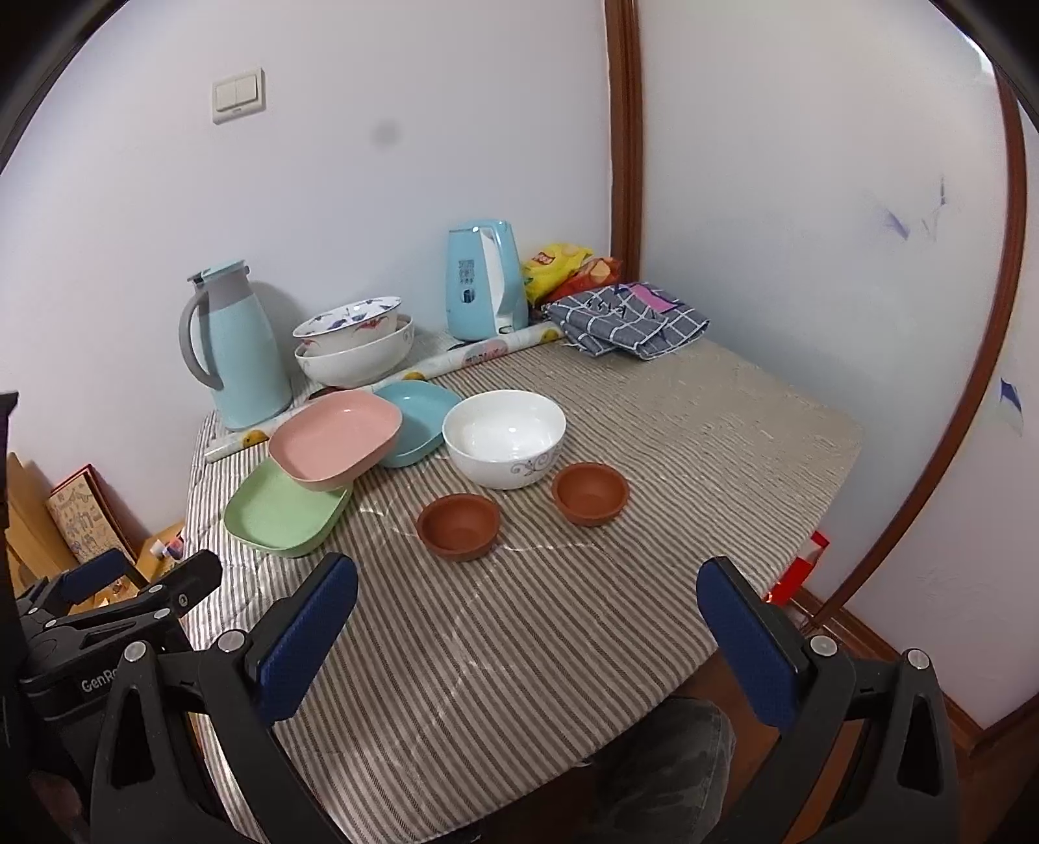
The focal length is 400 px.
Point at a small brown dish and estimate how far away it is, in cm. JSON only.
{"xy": [456, 526], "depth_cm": 35.2}
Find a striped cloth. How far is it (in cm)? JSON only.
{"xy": [467, 683], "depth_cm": 24.8}
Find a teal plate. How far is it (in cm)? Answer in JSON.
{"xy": [423, 402], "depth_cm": 51.3}
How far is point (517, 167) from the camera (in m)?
0.667
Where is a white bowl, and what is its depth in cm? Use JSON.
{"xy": [503, 437], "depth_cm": 43.4}
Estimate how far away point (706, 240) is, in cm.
72.7
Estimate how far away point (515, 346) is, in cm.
63.7
